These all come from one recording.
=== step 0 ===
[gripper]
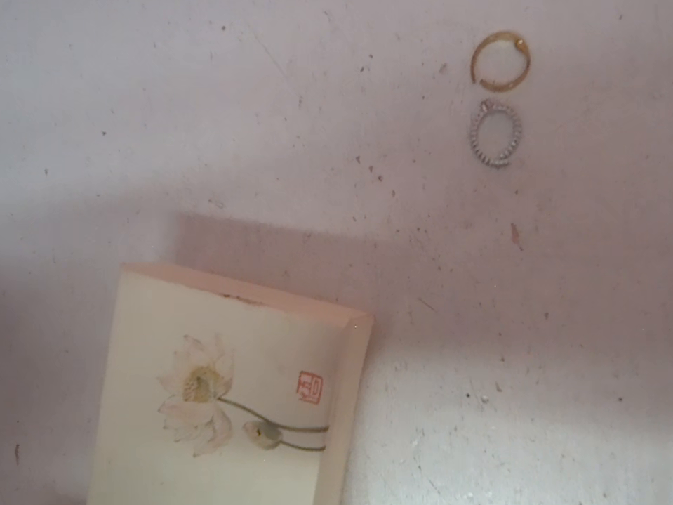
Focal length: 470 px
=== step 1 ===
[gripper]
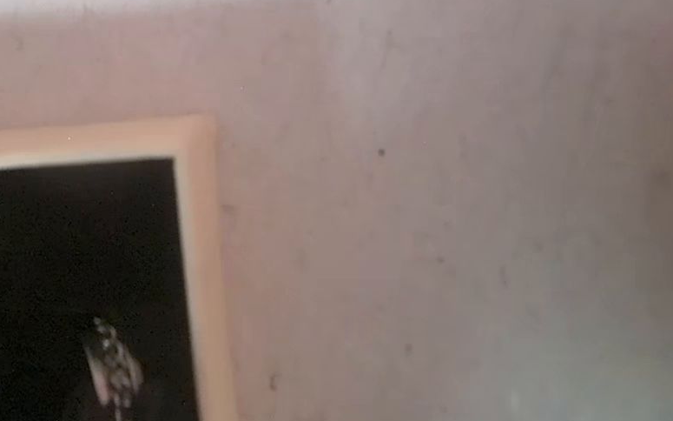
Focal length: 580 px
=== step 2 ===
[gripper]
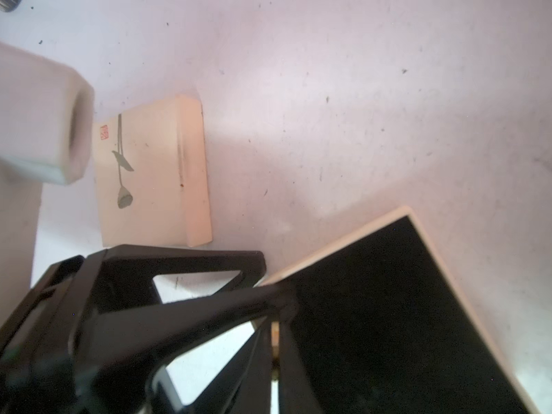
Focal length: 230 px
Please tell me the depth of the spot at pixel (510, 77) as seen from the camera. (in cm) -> 9.6 cm
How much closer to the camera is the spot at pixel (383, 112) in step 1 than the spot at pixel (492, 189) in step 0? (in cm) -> 5.8 cm
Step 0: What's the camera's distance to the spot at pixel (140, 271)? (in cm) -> 18.3 cm
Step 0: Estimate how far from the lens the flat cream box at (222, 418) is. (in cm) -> 16.4 cm
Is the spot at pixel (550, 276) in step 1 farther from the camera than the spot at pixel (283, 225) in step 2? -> No
